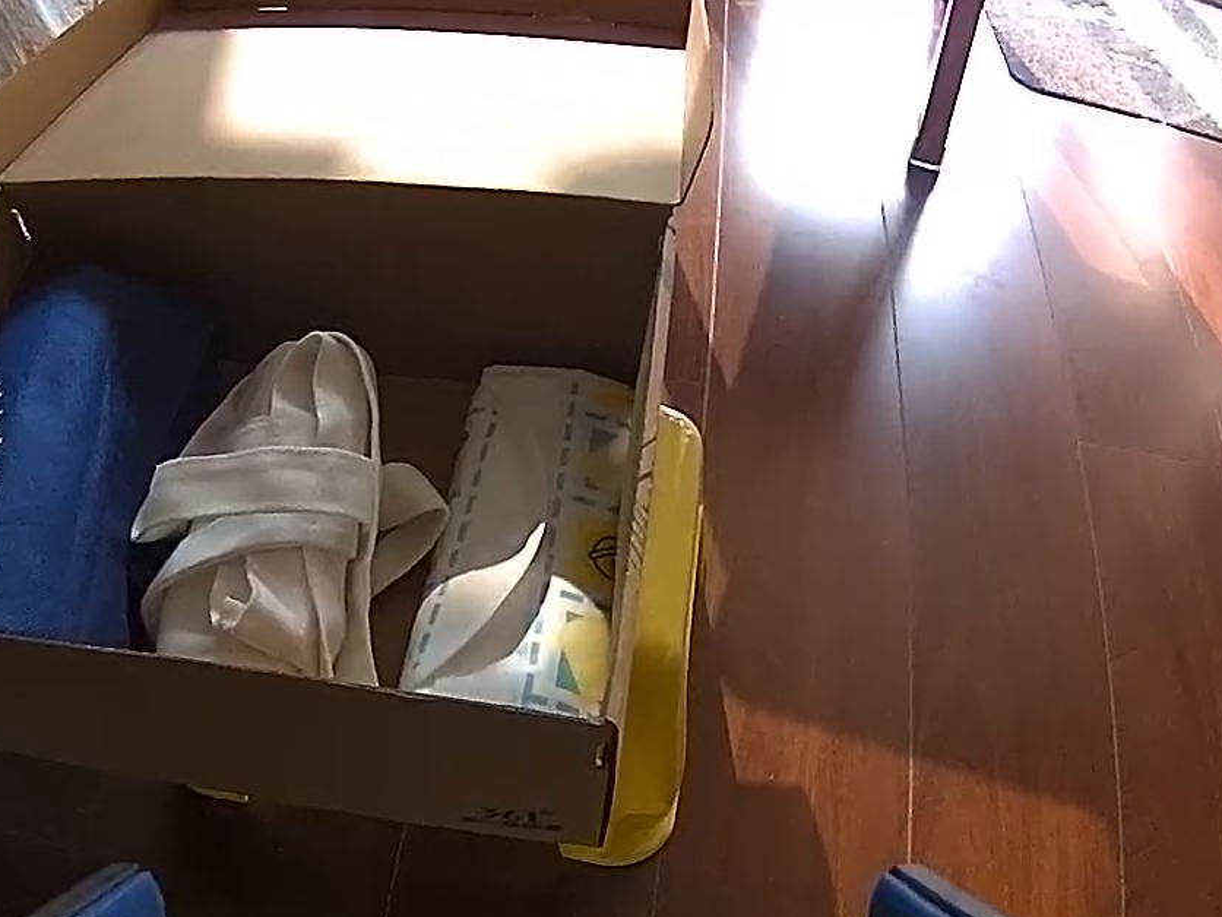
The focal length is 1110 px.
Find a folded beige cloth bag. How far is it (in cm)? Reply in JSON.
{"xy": [279, 521], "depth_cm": 39.8}
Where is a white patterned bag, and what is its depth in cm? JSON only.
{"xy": [525, 549], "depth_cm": 43.4}
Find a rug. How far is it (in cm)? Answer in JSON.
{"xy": [1197, 66], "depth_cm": 101.7}
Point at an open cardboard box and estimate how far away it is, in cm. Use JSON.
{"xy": [247, 727], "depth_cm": 36.3}
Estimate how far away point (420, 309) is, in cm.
47.9
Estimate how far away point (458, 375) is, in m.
0.509
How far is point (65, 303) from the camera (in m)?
0.434
